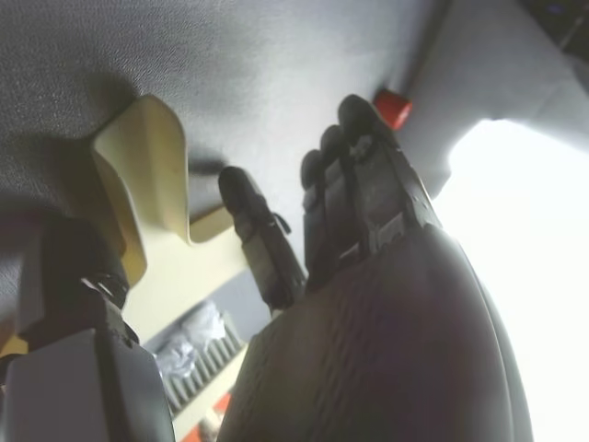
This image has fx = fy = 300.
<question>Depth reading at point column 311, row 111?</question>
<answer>22.3 centimetres</answer>
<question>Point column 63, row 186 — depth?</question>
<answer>11.6 centimetres</answer>
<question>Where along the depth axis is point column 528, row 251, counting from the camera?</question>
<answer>39.7 centimetres</answer>
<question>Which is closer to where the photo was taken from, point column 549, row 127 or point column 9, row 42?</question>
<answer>point column 9, row 42</answer>
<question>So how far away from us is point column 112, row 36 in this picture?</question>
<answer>9.8 centimetres</answer>
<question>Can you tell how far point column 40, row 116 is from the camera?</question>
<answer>9.6 centimetres</answer>
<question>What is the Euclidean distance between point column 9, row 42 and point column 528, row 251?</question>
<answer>48.9 centimetres</answer>
